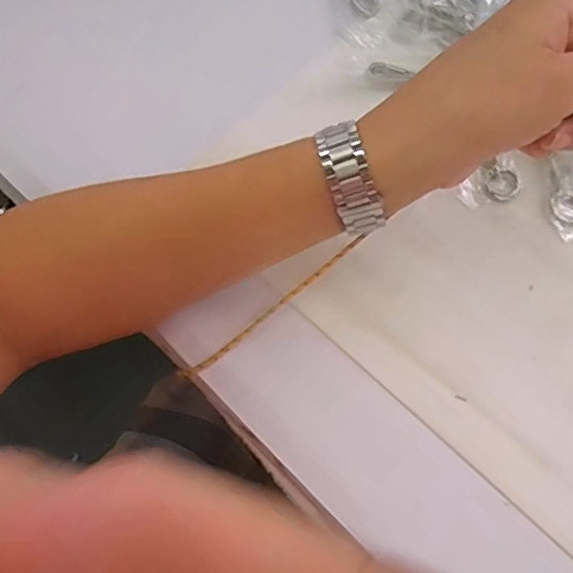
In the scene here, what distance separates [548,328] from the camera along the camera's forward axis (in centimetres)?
37.5

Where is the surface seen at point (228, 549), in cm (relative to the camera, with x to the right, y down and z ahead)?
(-0.7, 3.4, 8.3)

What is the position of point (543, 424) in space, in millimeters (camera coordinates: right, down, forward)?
(141, 75, 354)

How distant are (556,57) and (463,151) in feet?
0.183

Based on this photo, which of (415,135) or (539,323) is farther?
(539,323)

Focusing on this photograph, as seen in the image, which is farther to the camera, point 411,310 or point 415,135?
point 411,310

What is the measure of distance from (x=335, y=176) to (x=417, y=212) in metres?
0.117

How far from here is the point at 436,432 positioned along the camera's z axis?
35.4 centimetres

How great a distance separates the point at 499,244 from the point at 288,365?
0.499ft

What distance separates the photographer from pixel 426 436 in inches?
13.89

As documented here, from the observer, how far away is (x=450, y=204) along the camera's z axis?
0.395m

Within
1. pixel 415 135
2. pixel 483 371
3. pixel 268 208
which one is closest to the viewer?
pixel 415 135

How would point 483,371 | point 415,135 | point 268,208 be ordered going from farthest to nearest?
point 483,371
point 268,208
point 415,135

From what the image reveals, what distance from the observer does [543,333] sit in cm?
37.3

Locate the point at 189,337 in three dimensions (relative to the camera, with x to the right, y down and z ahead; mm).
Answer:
(-56, 29, 359)

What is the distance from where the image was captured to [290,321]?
0.367 metres

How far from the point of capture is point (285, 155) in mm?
311

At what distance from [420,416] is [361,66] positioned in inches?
9.59

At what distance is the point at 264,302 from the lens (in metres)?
0.364

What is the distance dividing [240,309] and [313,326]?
4.4 cm

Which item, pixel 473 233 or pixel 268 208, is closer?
pixel 268 208

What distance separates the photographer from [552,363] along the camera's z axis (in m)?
0.368

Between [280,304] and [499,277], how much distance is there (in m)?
0.136
